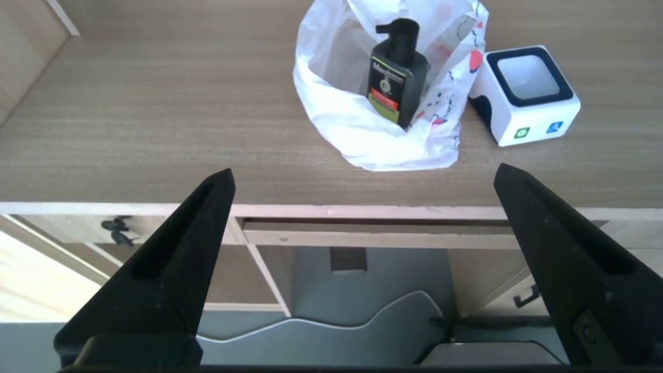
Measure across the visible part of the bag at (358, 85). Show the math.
Physical size: about 21.1 cm
Edge pixels: (295, 85), (471, 85)
Size in the image = 471 - 295 = 176 px
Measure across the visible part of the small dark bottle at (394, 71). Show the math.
Physical size: about 6.3 cm
Edge pixels: (370, 68), (425, 77)
Size in the image = sqrt((425 - 370)^2 + (77 - 68)^2) = 56 px
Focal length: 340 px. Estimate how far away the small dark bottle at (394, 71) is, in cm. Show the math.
Depth = focal length * physical size / size in the image = 340 * 6.3 / 56 = 38.2 cm
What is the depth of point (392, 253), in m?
1.08
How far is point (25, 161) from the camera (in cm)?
41.6
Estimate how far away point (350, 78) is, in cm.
49.2
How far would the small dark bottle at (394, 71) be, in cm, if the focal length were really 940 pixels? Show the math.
Depth = focal length * physical size / size in the image = 940 * 6.3 / 56 = 105.8 cm
